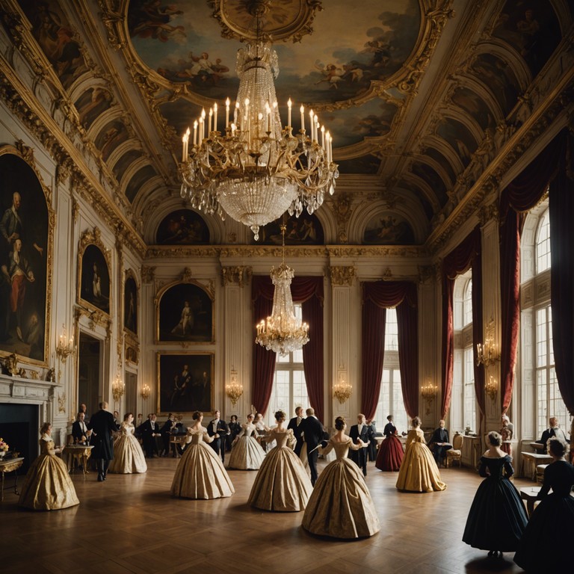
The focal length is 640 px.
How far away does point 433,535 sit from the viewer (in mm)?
8203

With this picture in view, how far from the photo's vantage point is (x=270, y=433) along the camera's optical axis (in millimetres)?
10492

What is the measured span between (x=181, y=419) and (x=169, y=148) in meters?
8.78

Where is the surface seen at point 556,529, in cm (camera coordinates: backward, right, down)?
(-615, 257, 232)

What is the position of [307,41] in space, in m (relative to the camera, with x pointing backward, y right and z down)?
(-13.35, 0.43, -5.09)

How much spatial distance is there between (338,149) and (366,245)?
3.97 metres

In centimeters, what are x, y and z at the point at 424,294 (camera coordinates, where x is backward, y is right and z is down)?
(-2209, 471, 27)

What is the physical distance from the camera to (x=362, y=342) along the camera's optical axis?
21.8 meters

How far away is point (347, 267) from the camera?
22094 mm

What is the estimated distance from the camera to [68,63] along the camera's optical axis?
12.8 m

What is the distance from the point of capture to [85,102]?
14.5m

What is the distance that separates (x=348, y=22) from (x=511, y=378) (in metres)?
8.06

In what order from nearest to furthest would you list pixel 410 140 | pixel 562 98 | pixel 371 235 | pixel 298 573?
pixel 298 573, pixel 562 98, pixel 410 140, pixel 371 235

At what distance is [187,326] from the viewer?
2197 centimetres

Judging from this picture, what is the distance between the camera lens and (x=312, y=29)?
1287 cm

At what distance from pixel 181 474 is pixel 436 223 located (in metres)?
13.2

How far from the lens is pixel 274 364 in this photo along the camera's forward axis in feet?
70.9

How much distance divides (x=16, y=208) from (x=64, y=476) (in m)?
4.68

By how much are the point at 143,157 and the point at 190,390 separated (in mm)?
7779

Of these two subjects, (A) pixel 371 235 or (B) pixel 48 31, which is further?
(A) pixel 371 235

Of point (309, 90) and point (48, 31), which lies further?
point (309, 90)

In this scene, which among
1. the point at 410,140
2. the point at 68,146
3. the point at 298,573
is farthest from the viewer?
the point at 410,140

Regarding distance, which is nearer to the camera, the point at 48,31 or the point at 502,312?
the point at 48,31
